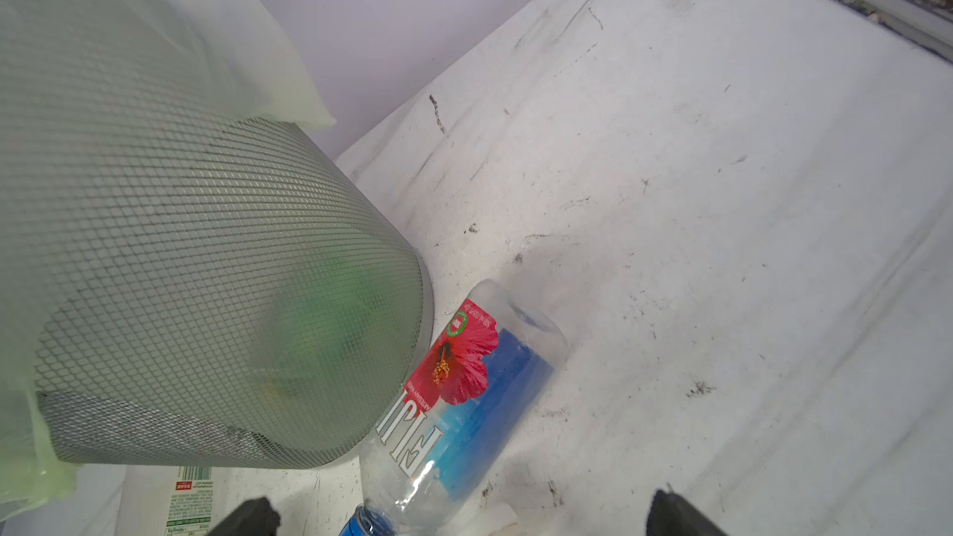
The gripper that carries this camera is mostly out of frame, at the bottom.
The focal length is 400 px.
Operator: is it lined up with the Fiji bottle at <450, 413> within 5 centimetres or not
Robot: no
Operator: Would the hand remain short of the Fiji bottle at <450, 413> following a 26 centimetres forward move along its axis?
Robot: no
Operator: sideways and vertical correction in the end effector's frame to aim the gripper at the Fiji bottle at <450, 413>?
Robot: left by 0.5 centimetres and down by 6.6 centimetres
